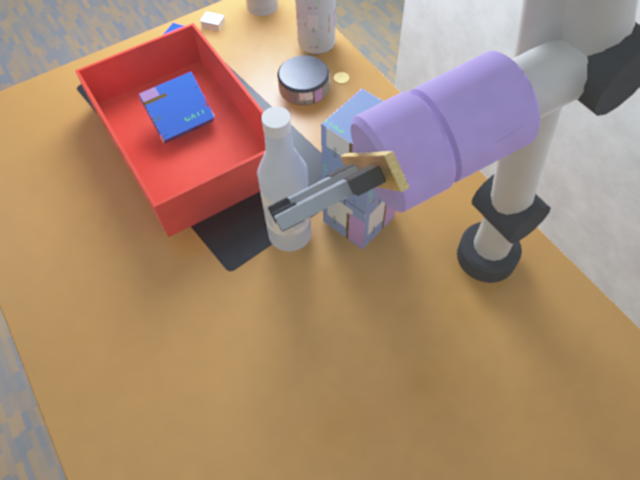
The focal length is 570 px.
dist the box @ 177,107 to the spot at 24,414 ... 0.942 m.
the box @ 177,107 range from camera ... 0.862 m.
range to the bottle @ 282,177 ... 0.649 m.
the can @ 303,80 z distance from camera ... 0.902 m.
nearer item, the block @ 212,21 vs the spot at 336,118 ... The spot at 336,118.
